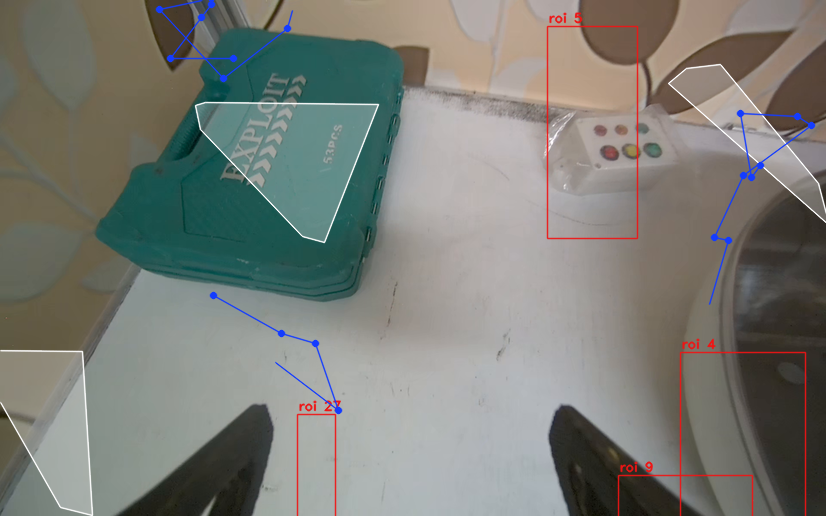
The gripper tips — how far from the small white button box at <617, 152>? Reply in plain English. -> 28.9 centimetres in a straight line.
